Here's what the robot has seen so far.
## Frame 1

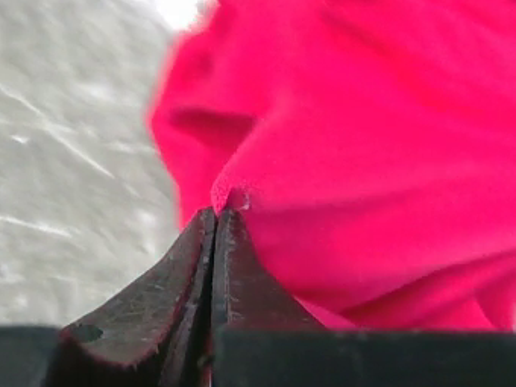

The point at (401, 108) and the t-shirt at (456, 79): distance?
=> Approximately 1.9 centimetres.
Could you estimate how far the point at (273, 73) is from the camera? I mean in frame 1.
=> 21.7 centimetres.
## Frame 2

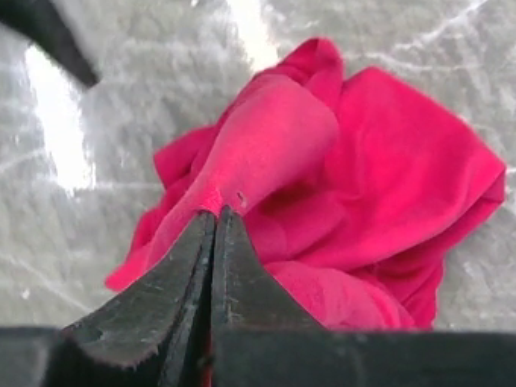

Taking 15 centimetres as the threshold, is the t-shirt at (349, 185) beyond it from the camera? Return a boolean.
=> true
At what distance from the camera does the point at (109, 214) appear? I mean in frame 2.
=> That's 43.0 centimetres.
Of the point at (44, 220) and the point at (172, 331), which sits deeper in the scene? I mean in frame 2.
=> The point at (44, 220), it's more distant.
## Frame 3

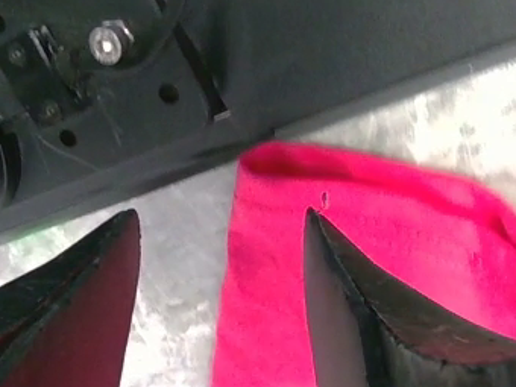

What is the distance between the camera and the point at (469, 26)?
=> That's 14.7 centimetres.
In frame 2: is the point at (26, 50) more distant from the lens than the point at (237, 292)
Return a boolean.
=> true
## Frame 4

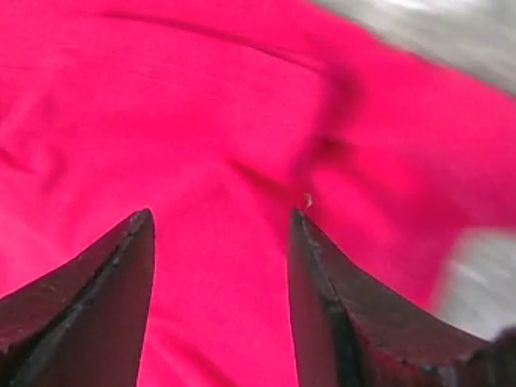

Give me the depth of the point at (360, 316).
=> About 8.5 centimetres from the camera.
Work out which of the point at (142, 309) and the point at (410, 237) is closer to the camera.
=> The point at (142, 309), by the look of it.
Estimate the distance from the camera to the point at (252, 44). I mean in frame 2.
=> It's 43.7 centimetres away.
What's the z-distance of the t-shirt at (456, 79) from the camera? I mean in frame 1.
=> Somewhere near 19.1 centimetres.
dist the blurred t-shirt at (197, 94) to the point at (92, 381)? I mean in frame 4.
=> 14.2 centimetres or so.
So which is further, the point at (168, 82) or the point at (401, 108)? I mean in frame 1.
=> The point at (168, 82) sits farther back.
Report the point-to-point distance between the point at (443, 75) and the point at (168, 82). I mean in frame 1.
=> About 12.4 centimetres apart.
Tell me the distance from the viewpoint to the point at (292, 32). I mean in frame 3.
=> 15.9 centimetres, roughly.
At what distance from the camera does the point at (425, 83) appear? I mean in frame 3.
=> It's 15.8 centimetres away.
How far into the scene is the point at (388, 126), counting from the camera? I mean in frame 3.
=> 16.7 centimetres or so.
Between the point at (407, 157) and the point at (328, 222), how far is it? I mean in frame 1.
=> The distance is about 3.3 centimetres.
